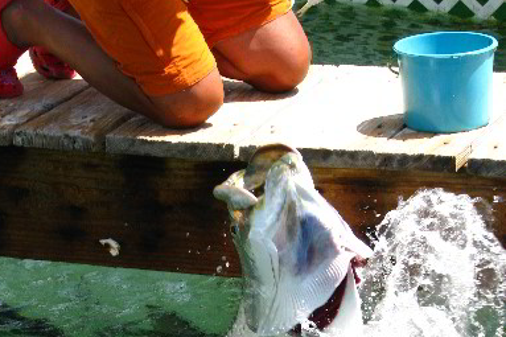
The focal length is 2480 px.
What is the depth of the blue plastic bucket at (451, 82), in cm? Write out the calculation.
Endpoints: (392, 48), (497, 48)
Actual size ≈ 29.9 cm
Apparent size = 497 - 392 = 105 px
Depth = focal length × actual size / apparent size = 2480 × 29.9 / 105 = 706.2 cm
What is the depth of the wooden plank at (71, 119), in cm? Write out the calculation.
Endpoints: (14, 145), (102, 95)
Actual size ≈ 30.7 cm
Apparent size = √((102 - 14)² + (145 - 95)²) = 101 px
Depth = focal length × actual size / apparent size = 2480 × 30.7 / 101 = 753.8 cm
